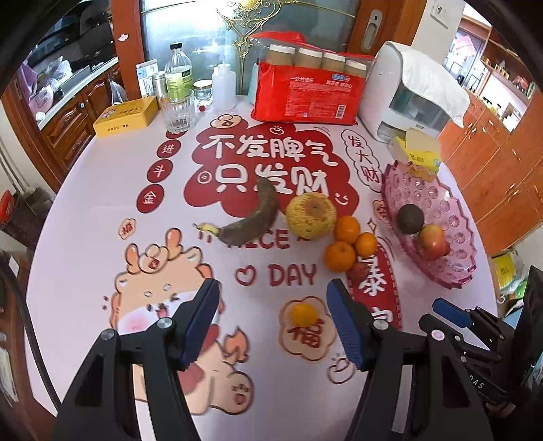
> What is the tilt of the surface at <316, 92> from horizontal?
84 deg
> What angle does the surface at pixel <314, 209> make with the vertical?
79 deg
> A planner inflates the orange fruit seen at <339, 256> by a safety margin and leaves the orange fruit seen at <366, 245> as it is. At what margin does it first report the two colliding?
1.5 cm
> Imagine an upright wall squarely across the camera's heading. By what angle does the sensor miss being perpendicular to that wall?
32 deg
